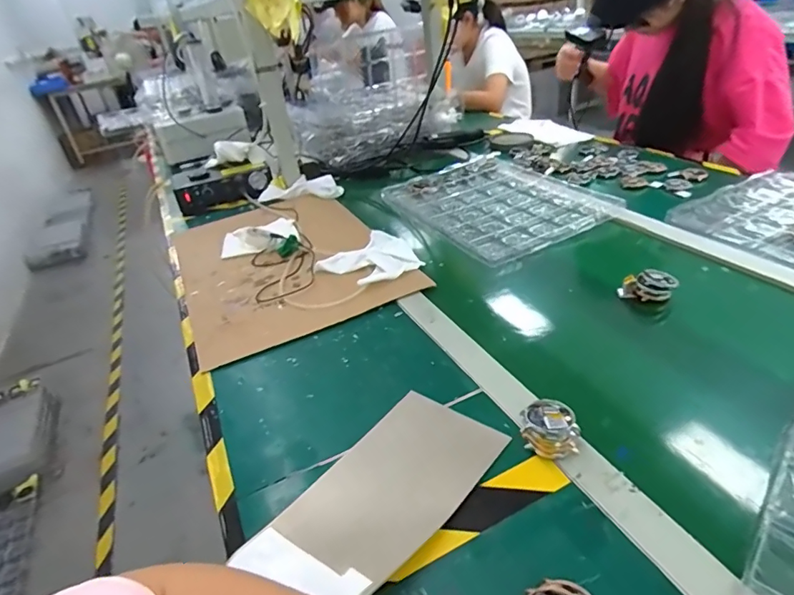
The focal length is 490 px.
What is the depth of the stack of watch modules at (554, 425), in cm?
46.5
